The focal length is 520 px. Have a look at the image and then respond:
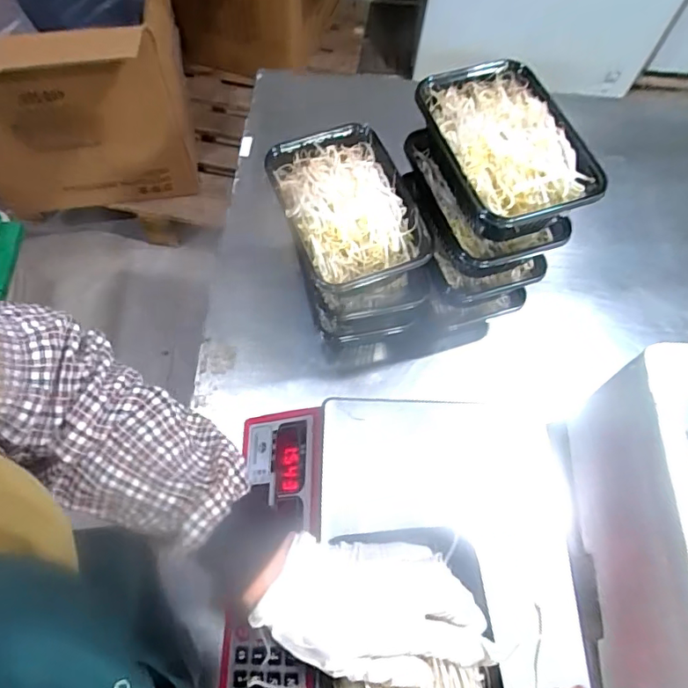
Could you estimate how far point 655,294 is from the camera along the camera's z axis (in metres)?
0.740

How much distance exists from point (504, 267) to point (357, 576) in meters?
0.359

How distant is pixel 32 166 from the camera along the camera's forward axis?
1.370 metres

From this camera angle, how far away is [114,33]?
3.400ft

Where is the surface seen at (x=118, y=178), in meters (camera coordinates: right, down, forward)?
(-0.619, -0.455, 1.440)

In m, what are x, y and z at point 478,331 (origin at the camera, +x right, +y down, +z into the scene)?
(0.172, -0.016, 0.671)

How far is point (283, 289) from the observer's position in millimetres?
693

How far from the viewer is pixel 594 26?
5.823 ft

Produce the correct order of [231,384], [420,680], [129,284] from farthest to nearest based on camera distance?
1. [129,284]
2. [231,384]
3. [420,680]

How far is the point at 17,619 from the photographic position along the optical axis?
203mm

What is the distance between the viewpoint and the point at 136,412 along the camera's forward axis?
1.141 feet

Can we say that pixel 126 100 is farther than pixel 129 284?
No

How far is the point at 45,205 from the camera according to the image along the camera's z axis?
4.900 ft

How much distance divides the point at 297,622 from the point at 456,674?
112 mm

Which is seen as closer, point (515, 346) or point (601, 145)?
point (515, 346)

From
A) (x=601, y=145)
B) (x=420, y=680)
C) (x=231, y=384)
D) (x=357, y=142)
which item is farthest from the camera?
(x=601, y=145)

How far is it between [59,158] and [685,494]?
1.498 meters

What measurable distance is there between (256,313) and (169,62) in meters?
0.835

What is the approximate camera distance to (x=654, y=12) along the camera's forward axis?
1.726 meters

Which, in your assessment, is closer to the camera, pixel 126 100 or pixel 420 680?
pixel 420 680

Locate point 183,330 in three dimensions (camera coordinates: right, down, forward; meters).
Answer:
(-0.473, -0.040, 1.545)

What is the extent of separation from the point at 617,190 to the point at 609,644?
2.047ft

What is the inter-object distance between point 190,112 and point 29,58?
2.863 feet
